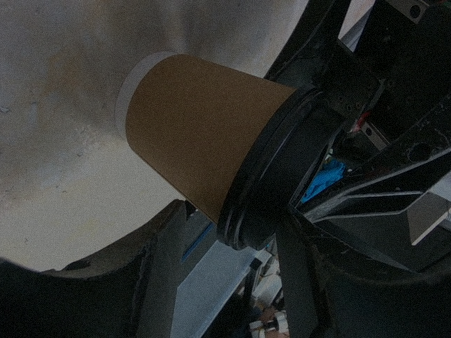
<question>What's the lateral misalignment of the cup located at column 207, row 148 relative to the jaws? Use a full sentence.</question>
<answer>Seen from the wrist camera, the cup located at column 207, row 148 is offset from the fingertips by 0.9 cm left.</answer>
